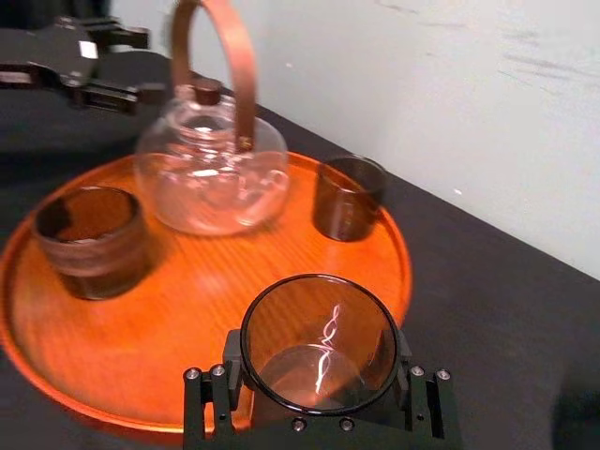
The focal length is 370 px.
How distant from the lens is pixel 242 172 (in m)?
0.305

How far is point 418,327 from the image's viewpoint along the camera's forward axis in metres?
0.288

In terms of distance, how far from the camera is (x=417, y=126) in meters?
0.438

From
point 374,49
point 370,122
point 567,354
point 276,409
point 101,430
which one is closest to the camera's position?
point 276,409

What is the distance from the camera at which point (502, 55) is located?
1.145ft

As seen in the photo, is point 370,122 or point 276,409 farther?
point 370,122

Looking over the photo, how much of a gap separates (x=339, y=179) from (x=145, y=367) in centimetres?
23.7

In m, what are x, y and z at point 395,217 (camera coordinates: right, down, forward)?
(0.101, -0.015, 0.401)

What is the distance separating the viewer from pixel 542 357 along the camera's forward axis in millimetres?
276

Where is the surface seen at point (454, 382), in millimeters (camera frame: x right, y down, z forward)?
(105, 105, 254)

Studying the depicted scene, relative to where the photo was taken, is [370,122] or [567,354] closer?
[567,354]

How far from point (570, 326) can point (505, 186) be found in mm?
156

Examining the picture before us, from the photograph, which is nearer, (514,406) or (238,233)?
(514,406)

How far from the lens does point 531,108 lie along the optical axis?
0.349 m

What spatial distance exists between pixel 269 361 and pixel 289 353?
1.1 centimetres

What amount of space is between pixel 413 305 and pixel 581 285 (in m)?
0.176

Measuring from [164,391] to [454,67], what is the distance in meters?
0.396

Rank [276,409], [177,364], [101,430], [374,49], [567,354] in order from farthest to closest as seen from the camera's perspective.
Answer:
[374,49]
[567,354]
[177,364]
[101,430]
[276,409]

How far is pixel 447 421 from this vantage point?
0.455 ft

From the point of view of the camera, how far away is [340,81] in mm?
491

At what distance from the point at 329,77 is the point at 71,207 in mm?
361

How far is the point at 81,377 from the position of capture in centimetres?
22.7

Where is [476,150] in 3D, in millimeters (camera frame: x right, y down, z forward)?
(190, -88, 400)
